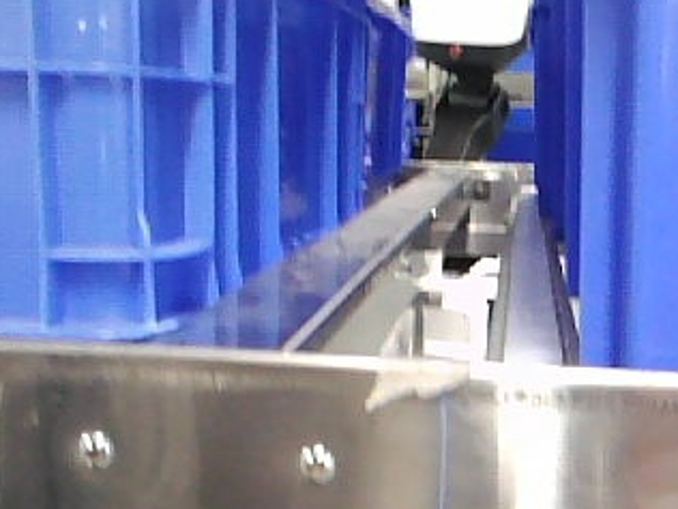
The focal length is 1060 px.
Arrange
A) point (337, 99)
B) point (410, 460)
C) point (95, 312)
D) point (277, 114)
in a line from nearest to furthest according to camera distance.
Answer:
point (410, 460)
point (95, 312)
point (277, 114)
point (337, 99)

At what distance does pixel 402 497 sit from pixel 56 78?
16.1 centimetres

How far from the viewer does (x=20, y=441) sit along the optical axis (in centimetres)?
27.1

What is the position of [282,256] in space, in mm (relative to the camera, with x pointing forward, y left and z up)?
(466, 25, -1)

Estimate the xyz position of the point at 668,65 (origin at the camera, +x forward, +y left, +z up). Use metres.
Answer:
(0.253, -0.079, 0.045)

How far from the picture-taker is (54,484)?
0.895 feet

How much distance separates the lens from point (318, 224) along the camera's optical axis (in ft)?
1.93

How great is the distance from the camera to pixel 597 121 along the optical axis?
0.889ft

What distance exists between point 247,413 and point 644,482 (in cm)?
9.7

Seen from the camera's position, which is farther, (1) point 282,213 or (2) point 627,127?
(1) point 282,213

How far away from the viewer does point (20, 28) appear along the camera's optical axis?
0.32m

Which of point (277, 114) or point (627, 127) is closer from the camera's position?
point (627, 127)

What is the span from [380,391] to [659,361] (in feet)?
0.24

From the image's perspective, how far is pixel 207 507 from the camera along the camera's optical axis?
268 mm

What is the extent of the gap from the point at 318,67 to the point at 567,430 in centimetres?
34.9

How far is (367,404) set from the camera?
0.838 feet

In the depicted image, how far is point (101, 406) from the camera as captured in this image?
0.875ft

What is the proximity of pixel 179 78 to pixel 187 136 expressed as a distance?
0.02 metres

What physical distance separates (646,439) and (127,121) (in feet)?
0.58

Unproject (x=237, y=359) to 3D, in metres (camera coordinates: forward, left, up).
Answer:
(0.262, 0.025, -0.026)

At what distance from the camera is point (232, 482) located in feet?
0.87

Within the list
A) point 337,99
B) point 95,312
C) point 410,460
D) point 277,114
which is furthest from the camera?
point 337,99

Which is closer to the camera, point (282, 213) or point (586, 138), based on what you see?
point (586, 138)
